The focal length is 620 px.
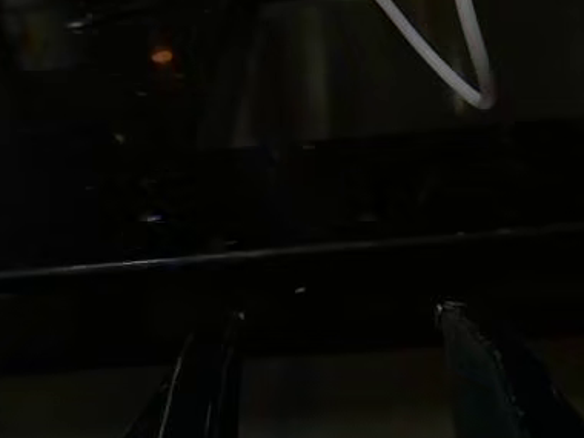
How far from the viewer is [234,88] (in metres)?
0.35

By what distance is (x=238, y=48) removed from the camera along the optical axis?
1.332 ft

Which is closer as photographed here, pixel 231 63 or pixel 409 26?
pixel 231 63

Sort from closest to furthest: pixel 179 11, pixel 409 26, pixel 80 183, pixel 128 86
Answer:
pixel 80 183
pixel 128 86
pixel 179 11
pixel 409 26

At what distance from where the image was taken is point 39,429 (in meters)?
0.24

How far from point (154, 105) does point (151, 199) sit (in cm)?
9.0

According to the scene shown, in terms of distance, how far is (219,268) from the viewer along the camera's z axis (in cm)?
16.7

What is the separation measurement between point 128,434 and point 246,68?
13.79 inches

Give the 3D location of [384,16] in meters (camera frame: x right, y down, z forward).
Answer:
(0.082, -0.180, 0.558)

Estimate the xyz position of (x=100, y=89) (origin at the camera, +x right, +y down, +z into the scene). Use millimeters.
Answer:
(-93, -63, 305)

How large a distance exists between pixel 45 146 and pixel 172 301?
110 millimetres

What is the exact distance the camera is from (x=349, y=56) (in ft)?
1.86

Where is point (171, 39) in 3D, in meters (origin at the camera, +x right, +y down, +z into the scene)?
(-0.072, -0.107, 0.374)

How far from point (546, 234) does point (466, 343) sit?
0.08 metres

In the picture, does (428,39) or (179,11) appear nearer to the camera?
(179,11)

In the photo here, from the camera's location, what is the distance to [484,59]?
1.386ft

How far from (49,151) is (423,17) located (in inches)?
16.33

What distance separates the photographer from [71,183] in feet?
0.70

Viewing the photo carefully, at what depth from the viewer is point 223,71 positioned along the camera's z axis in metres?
0.34

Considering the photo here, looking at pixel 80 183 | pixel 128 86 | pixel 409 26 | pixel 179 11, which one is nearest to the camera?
pixel 80 183

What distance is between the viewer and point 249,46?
43.9cm

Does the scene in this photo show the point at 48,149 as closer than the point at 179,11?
Yes

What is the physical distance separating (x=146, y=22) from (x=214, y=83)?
0.453ft
